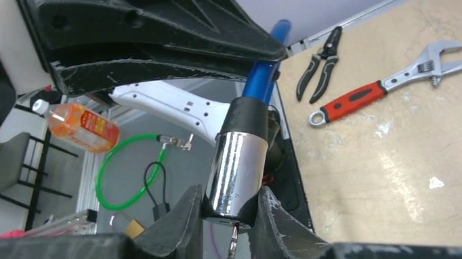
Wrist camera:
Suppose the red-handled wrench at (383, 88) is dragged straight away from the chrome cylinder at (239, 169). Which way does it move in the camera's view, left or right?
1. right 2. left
1
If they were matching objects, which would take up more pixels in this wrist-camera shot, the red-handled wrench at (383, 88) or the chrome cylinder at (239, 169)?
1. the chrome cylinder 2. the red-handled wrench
1
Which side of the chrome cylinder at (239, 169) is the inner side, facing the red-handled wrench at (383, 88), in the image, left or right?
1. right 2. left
1
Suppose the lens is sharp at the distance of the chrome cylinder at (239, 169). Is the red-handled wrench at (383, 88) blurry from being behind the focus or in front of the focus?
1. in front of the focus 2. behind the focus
2
